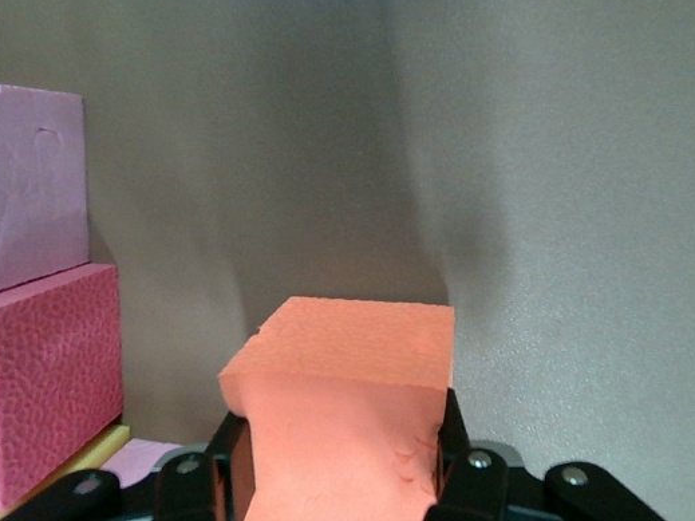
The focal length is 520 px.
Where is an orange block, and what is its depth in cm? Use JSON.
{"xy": [346, 414], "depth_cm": 12.8}
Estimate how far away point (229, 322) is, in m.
0.197
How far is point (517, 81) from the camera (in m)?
0.175
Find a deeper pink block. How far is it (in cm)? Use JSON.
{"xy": [31, 383], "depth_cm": 15.6}
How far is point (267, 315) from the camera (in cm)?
19.5
